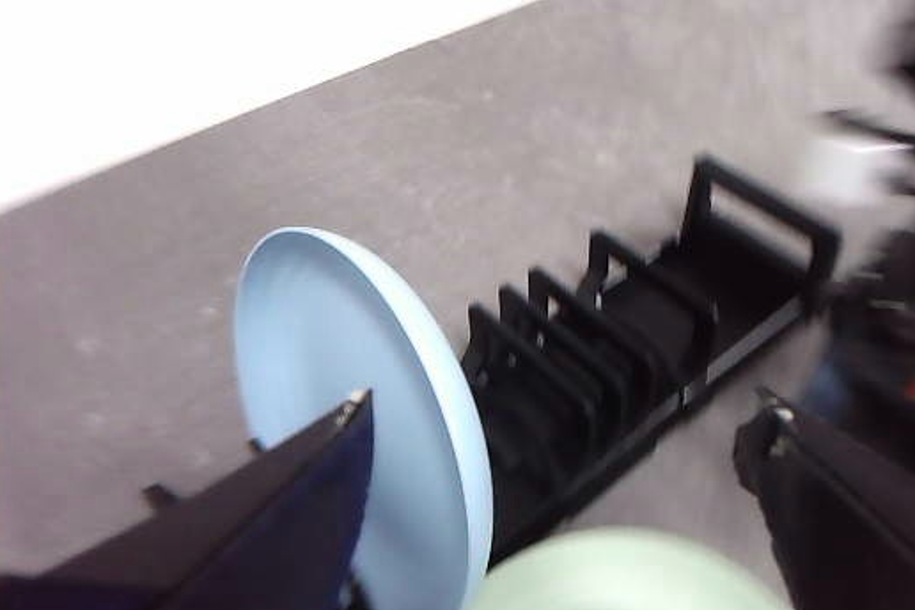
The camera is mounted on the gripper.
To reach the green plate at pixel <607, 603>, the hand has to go right.
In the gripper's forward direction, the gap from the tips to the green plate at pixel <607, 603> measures twenty-one centimetres.
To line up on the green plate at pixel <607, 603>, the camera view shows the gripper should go down.
